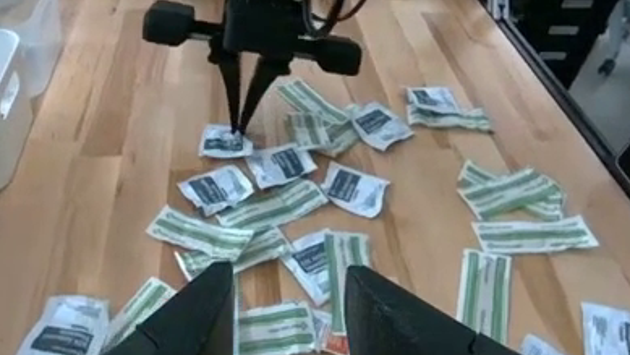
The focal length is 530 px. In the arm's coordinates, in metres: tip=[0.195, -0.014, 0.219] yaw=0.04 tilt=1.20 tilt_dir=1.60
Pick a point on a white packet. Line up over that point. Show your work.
White packet: pixel (629, 341)
Spot straight below the gripper: below the image
Error right in the image ~ 0.254 m
Error up in the image ~ 0.136 m
Image right, in the arm's axes = (cos(yaw), sin(yaw)) = (cos(0.04), sin(0.04)) = (0.999, 0.040)
Image up, in the arm's axes = (-sin(yaw), cos(yaw)) = (-0.040, 0.999)
Move = error right * image right + error up * image up = 0.254 * (0.999, 0.040) + 0.136 * (-0.040, 0.999) = (0.248, 0.146) m
Goal = tip + move = (0.195, -0.014) + (0.248, 0.146) = (0.443, 0.132) m
Length of the move = sqrt(0.248**2 + 0.146**2) = 0.288 m
Lined up before the move (within 0.02 m)? 0.288 >= 0.02, so no
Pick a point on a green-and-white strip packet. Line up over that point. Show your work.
Green-and-white strip packet: pixel (485, 279)
Spot straight below the gripper: below the image
Error right in the image ~ 0.170 m
Error up in the image ~ 0.186 m
Image right, in the arm's axes = (cos(yaw), sin(yaw)) = (cos(0.04), sin(0.04)) = (0.999, 0.040)
Image up, in the arm's axes = (-sin(yaw), cos(yaw)) = (-0.040, 0.999)
Move = error right * image right + error up * image up = 0.170 * (0.999, 0.040) + 0.186 * (-0.040, 0.999) = (0.162, 0.193) m
Goal = tip + move = (0.195, -0.014) + (0.162, 0.193) = (0.357, 0.179) m
Length of the move = sqrt(0.162**2 + 0.193**2) = 0.252 m
Lined up before the move (within 0.02 m)? 0.252 >= 0.02, so no
